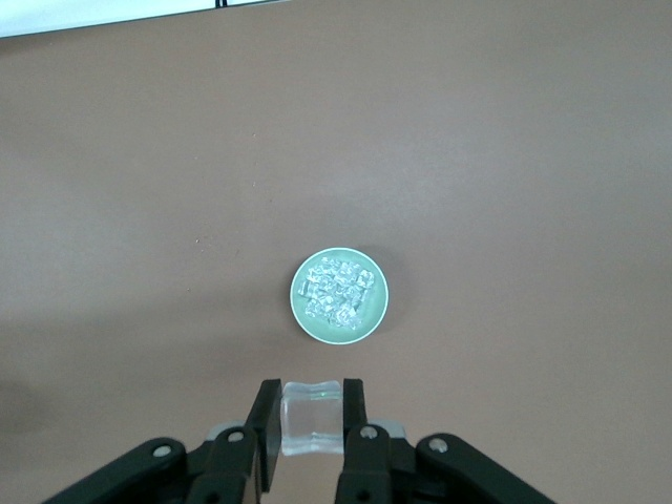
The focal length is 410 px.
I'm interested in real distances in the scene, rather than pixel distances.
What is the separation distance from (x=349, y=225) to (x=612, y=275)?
0.41m

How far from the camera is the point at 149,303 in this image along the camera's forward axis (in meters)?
0.61

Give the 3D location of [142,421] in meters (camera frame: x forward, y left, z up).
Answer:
(0.623, 0.303, -0.260)

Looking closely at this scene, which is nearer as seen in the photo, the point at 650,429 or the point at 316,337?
the point at 316,337

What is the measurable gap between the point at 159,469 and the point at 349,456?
1.89 inches

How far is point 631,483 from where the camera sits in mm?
631

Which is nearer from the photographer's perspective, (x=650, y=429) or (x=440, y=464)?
(x=440, y=464)

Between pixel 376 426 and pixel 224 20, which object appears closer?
pixel 376 426

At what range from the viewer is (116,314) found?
0.61 meters

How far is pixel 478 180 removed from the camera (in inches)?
23.73

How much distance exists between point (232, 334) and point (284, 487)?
254mm

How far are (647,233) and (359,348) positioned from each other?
1.535 ft

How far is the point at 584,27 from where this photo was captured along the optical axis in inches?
23.25

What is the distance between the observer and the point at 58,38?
590mm

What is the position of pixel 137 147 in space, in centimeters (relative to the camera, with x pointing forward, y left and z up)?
(59.9, 29.9, 15.8)

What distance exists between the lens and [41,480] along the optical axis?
62.8 cm

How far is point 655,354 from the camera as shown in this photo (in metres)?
0.62

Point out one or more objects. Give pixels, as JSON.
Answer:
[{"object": "single clear ice cube", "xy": [312, 428]}]
